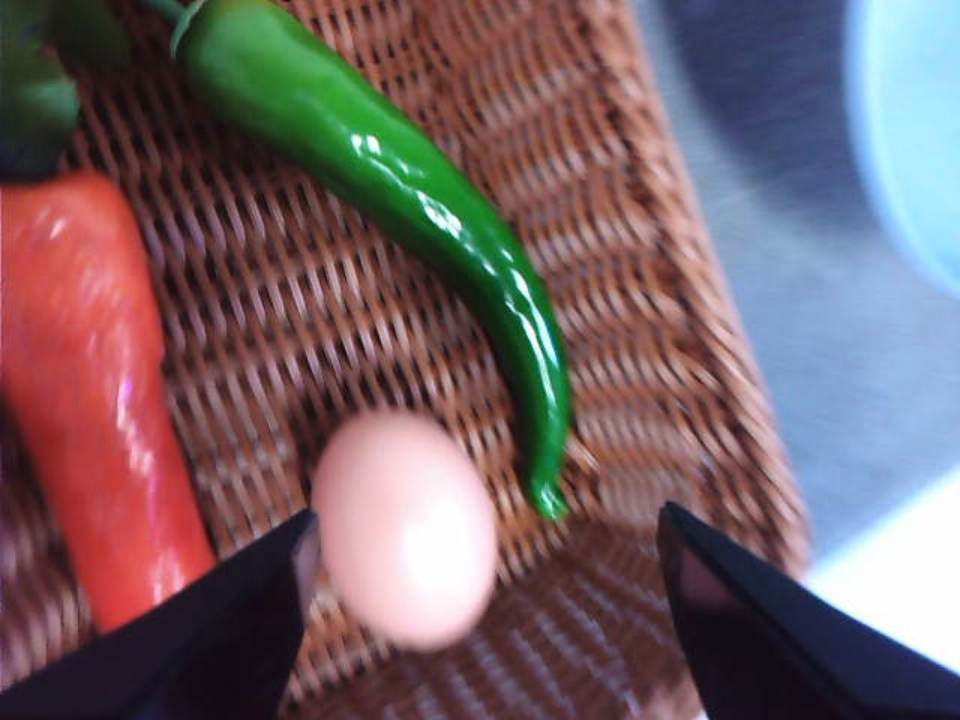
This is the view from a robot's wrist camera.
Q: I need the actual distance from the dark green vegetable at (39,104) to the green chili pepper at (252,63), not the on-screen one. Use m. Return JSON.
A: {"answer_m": 0.045}
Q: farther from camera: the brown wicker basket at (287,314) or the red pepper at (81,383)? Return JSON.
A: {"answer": "brown wicker basket"}
